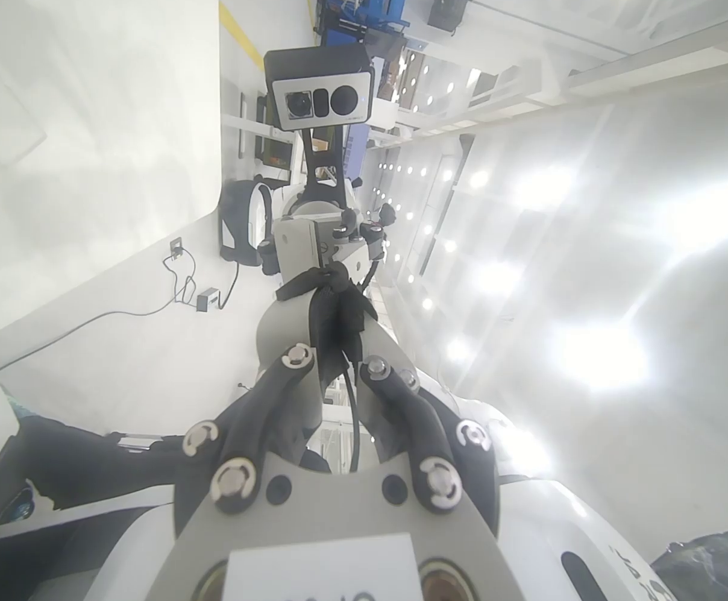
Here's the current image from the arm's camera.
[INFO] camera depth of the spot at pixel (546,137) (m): 4.6
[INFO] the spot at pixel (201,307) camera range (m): 2.0
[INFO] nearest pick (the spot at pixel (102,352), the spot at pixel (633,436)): spot at pixel (102,352)
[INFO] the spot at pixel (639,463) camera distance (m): 3.3
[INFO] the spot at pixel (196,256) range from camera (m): 1.8
